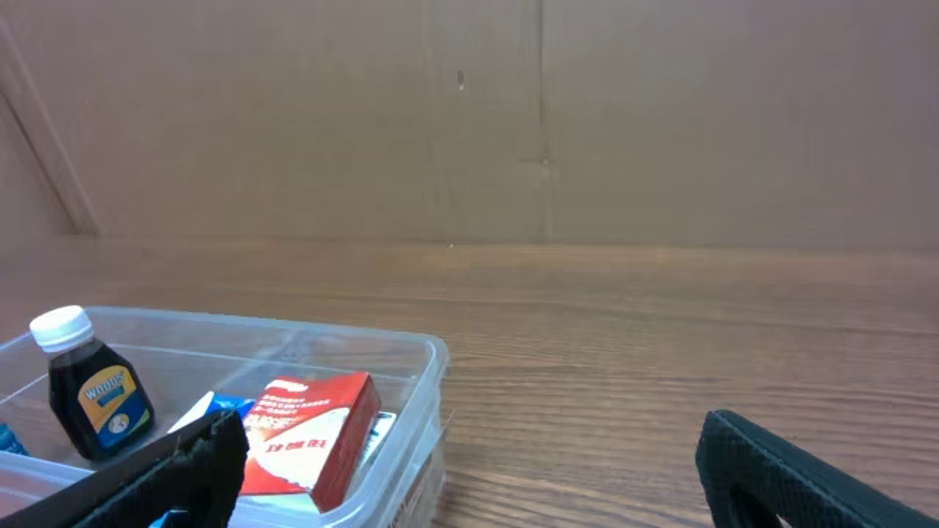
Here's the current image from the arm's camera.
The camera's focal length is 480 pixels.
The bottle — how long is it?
11.3 cm
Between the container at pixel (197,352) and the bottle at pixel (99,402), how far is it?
7.3 cm
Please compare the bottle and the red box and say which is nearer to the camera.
the red box
